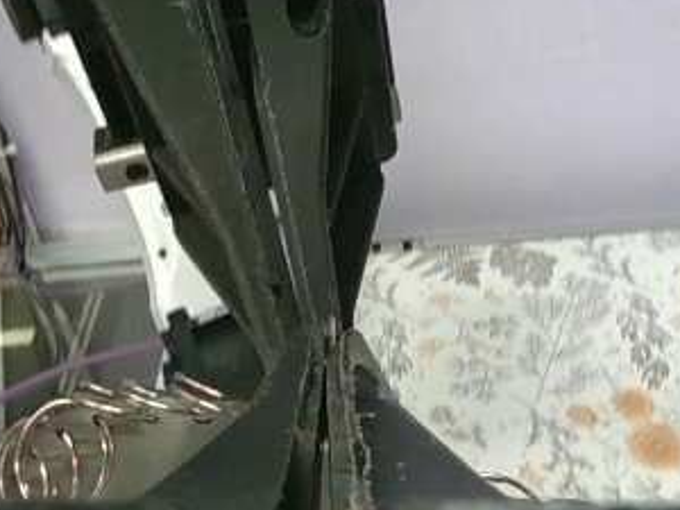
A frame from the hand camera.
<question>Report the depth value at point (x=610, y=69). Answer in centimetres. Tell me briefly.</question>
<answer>Around 78.3 cm.</answer>
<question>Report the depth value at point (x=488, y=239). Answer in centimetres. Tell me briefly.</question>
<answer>Around 85.7 cm.</answer>
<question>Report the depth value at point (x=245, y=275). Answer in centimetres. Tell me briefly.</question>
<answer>Around 16.9 cm.</answer>
